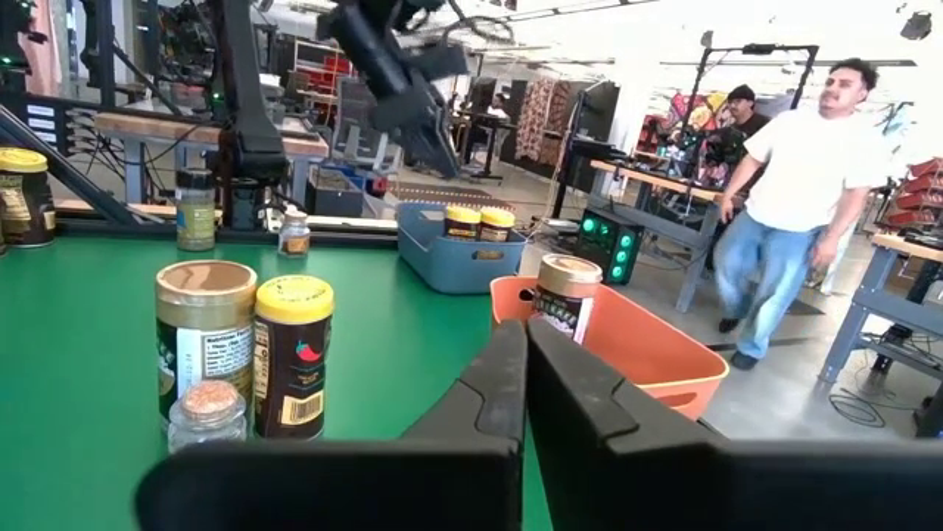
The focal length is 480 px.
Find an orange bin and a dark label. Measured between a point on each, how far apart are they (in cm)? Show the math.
Orange bin: pixel (653, 353), depth ~ 45.9 cm
Dark label: pixel (289, 344), depth ~ 30.3 cm
Offset across the image ~ 29.4 cm
Depth offset = 45.9 - 30.3 = 15.6 cm
Total distance = sqrt(offset across the image**2 + depth offset**2) = sqrt(29.4**2 + 15.6**2) = 33.3 cm
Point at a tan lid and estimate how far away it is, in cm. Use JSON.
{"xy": [204, 286], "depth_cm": 30.5}
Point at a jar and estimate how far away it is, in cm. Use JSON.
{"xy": [208, 413], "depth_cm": 26.8}
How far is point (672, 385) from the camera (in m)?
0.348
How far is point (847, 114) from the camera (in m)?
2.256
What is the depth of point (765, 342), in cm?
258.8
